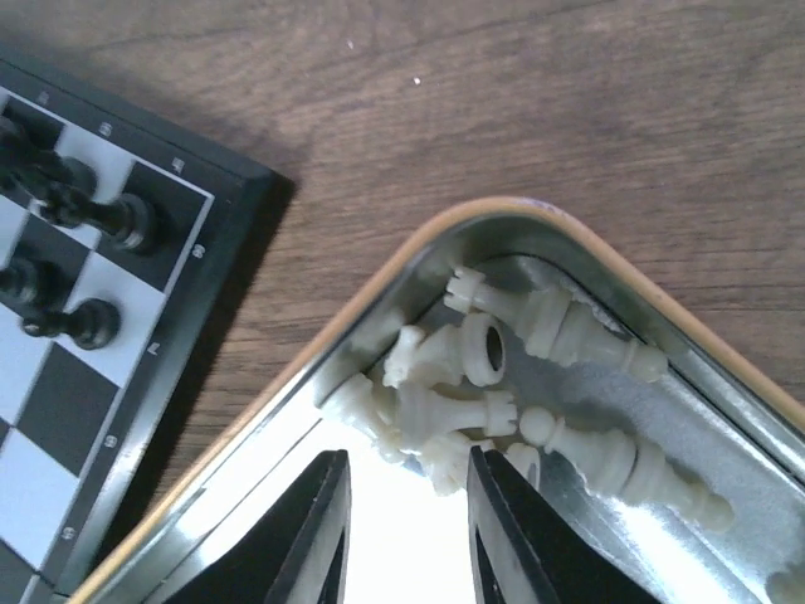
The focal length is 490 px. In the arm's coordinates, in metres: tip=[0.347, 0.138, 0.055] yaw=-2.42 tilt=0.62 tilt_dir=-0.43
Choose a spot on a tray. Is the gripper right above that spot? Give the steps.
Tray: pixel (725, 422)
Going straight down, the gripper lands at: (436, 456)
Error right in the image ≈ 0.065 m
Error up in the image ≈ 0.009 m
Image right, in the arm's axes = (cos(yaw), sin(yaw)) = (cos(-2.42), sin(-2.42)) = (-0.751, -0.661)
Image up, in the arm's axes = (-sin(yaw), cos(yaw)) = (0.661, -0.751)
Move = error right × image right + error up × image up = 0.065 × (-0.751, -0.661) + 0.009 × (0.661, -0.751) = (-0.043, -0.050) m
Target = tip + move = (0.347, 0.138) + (-0.043, -0.050) = (0.304, 0.088) m
Distance to move = √((-0.043)² + (-0.050)²) = 0.066 m
Lined up (within 0.02 m)? 0.066 ≥ 0.02, so no
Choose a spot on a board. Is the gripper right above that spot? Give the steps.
Board: pixel (82, 412)
Going straight down, the gripper lands at: (436, 456)
Error right in the image ≈ -0.111 m
Error up in the image ≈ 0.006 m
Image right, in the arm's axes = (cos(yaw), sin(yaw)) = (cos(-2.42), sin(-2.42)) = (-0.751, -0.661)
Image up, in the arm's axes = (-sin(yaw), cos(yaw)) = (0.661, -0.751)
Move = error right × image right + error up × image up = -0.111 × (-0.751, -0.661) + 0.006 × (0.661, -0.751) = (0.087, 0.069) m
Target = tip + move = (0.347, 0.138) + (0.087, 0.069) = (0.434, 0.207) m
Distance to move = √(0.087² + 0.069²) = 0.111 m
Lined up (within 0.02 m)? 0.111 ≥ 0.02, so no
